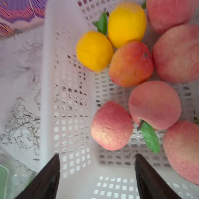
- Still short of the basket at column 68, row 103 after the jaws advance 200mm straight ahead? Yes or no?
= no
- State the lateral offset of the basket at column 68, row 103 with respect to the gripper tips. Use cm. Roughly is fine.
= left by 5
